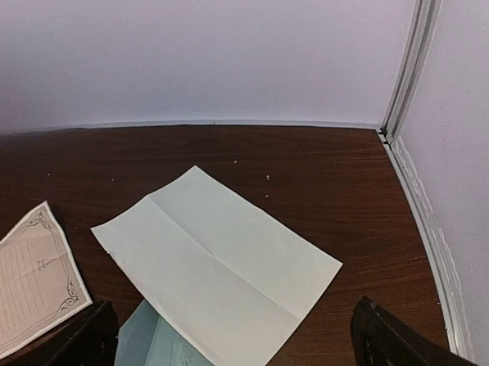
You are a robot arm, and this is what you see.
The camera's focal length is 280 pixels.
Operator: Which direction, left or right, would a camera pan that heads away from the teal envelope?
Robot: right
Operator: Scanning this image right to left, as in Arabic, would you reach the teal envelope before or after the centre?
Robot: after
